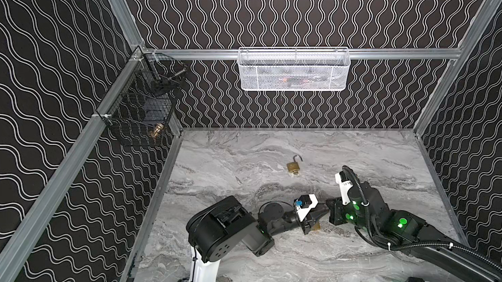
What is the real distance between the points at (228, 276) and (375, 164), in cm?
73.8
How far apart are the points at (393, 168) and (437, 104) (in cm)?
35.1
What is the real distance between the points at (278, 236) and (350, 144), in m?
0.548
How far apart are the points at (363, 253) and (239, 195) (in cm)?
50.4
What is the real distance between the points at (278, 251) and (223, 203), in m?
0.390
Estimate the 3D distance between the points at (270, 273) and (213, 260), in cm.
37.4
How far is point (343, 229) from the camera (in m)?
0.920
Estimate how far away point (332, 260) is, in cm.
85.3
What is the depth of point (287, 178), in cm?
105.7
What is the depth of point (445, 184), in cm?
106.4
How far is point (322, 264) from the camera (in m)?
0.843
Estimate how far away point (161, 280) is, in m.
0.809
